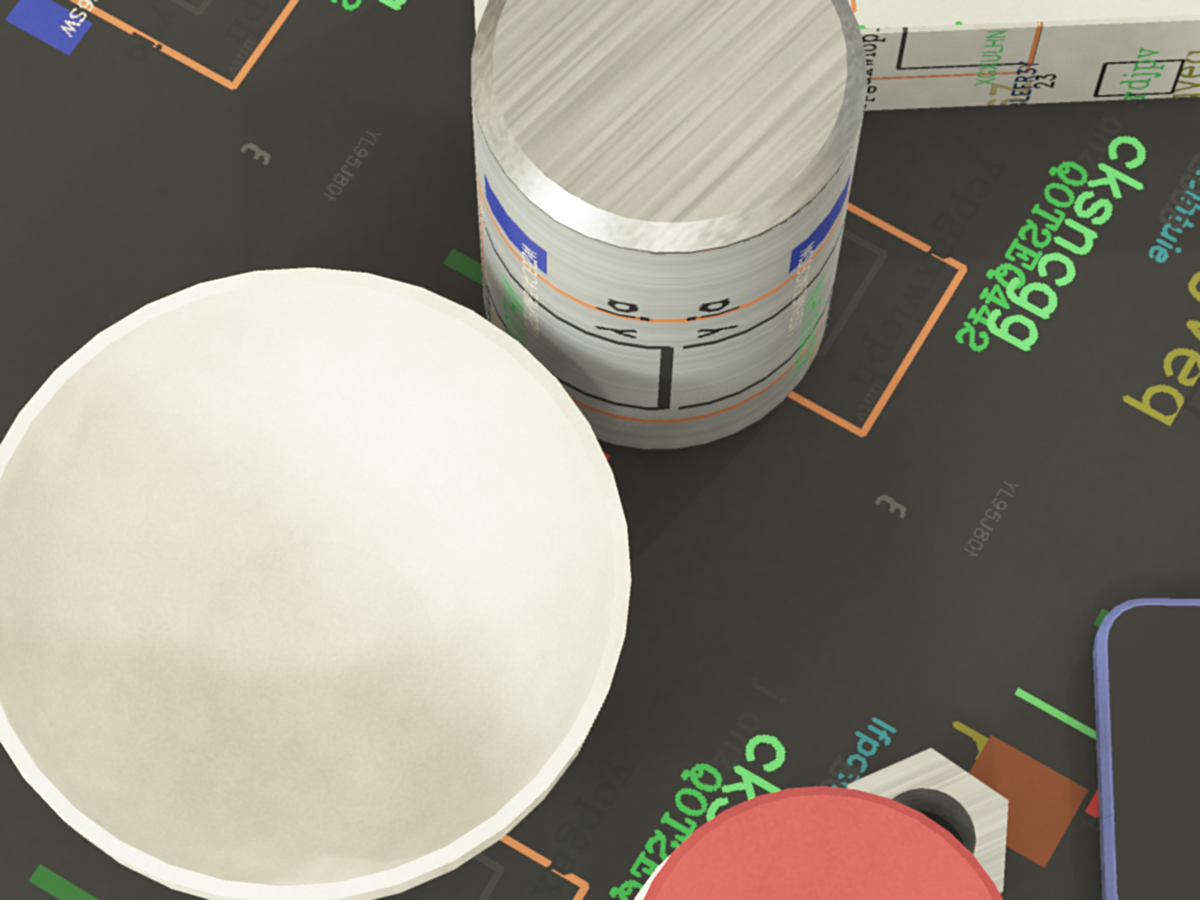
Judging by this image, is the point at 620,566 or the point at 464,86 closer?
the point at 620,566

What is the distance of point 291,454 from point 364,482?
0.016 metres

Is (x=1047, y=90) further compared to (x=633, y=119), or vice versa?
(x=1047, y=90)

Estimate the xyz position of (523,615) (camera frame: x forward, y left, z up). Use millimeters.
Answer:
(713, 16, -34)

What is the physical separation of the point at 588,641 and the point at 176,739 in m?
0.089

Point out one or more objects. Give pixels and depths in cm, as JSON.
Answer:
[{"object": "can", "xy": [666, 199], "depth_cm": 64.0}]

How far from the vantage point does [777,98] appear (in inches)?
25.49

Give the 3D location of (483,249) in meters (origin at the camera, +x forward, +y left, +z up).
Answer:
(0.710, 0.024, 0.041)

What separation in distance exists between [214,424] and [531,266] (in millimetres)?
87

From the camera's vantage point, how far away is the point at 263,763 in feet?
2.333

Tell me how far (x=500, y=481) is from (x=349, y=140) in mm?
96

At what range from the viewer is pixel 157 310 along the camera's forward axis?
2.266 ft

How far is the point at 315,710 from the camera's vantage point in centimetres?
71.5

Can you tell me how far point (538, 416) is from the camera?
2.287ft

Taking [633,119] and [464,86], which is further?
[464,86]

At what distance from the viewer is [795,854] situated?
0.584 meters

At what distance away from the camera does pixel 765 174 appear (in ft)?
2.106

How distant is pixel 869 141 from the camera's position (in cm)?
76.6
